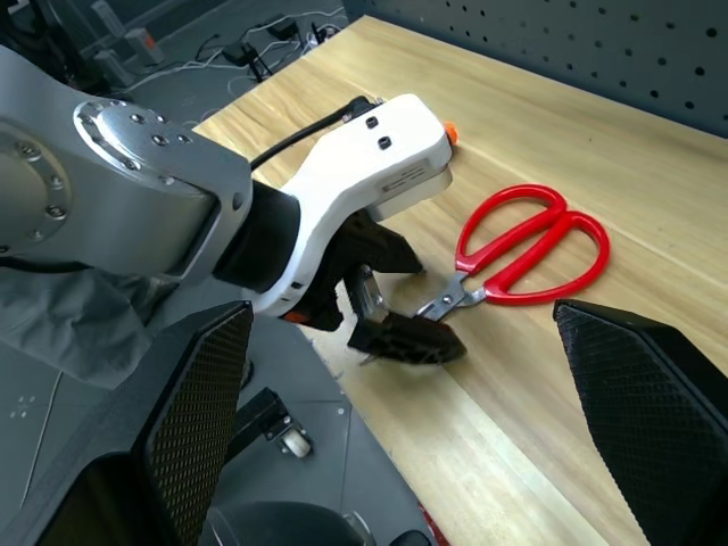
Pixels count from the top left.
For the log: distance between the light wood-grain table @ (x=590, y=148) and the spot at pixel (x=465, y=79)? Tell me briefly.

Estimated: 5.9 in.

Which is further off, the light wood-grain table @ (x=590, y=148) or the spot at pixel (x=473, y=360)? Tell me briefly.

The light wood-grain table @ (x=590, y=148), by depth.

Guess how far the spot at pixel (x=476, y=98) is from the lens. Tell me briefly.

That's 15.5 in.

Say whether the spot at pixel (x=465, y=79) is located less than 33 in from the camera that shot this.

yes

Guess how far the spot at pixel (x=679, y=197) is from the lens. Tell me briefly.

Roughly 10.7 in from the viewpoint.

How far off is the spot at pixel (x=703, y=106) from the spot at pixel (x=476, y=98)? Tell me briefly.

About 6.6 in apart.

